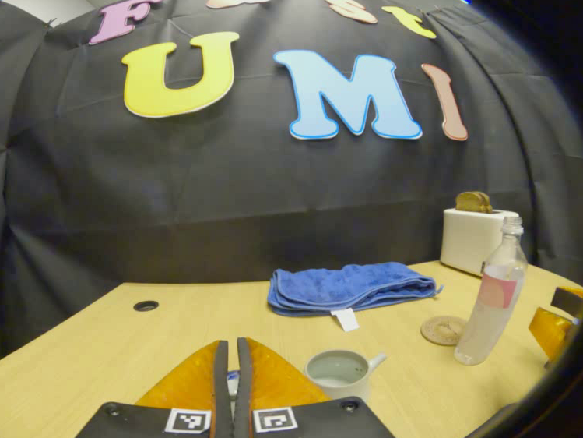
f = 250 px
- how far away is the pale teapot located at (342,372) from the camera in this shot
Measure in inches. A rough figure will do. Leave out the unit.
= 8
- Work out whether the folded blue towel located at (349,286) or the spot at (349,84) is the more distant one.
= spot at (349,84)
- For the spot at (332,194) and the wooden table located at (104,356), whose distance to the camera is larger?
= spot at (332,194)
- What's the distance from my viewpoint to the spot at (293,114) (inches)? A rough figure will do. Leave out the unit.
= 23
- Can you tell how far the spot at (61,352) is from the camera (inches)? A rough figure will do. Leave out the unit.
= 8
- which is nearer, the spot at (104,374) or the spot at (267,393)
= spot at (267,393)
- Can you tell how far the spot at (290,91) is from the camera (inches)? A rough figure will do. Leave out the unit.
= 23
